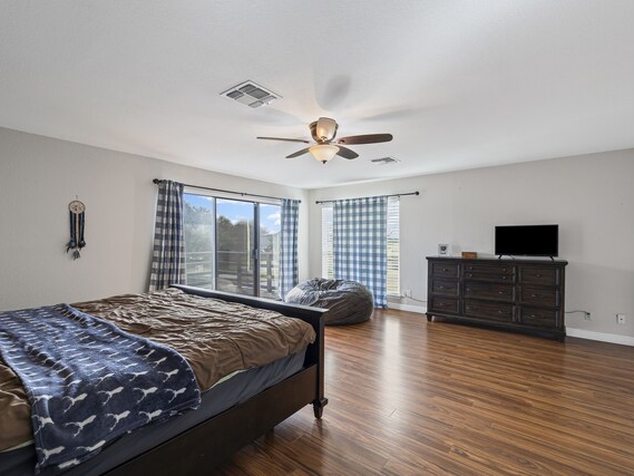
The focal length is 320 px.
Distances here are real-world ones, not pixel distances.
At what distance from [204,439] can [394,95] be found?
256 cm

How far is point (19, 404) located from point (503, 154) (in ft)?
16.4

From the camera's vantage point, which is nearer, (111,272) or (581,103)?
(581,103)

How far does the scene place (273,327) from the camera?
2.12 m

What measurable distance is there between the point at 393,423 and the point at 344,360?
3.97 feet

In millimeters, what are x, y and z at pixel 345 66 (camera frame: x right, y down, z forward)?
(186, -1109, 2098)

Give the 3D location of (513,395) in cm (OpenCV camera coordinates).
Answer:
(164, 131, 274)

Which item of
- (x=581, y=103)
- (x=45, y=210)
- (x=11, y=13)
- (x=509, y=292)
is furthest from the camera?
(x=509, y=292)

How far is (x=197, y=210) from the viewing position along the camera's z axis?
5.11 m

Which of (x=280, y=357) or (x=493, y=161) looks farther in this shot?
(x=493, y=161)

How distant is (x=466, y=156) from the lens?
4399 mm

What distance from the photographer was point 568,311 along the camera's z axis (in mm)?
4410

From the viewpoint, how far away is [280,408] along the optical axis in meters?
2.05

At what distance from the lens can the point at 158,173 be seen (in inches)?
176

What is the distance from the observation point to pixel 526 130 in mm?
3375

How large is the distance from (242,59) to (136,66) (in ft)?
2.32

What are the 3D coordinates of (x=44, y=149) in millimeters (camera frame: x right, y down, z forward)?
(-2957, -952, 3451)

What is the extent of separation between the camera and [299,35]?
179cm

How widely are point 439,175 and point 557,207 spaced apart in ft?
5.65

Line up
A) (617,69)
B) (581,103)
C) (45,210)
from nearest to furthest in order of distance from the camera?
(617,69) → (581,103) → (45,210)

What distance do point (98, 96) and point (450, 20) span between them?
2.54m

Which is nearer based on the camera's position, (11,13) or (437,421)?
(11,13)

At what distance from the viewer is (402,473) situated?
1840mm
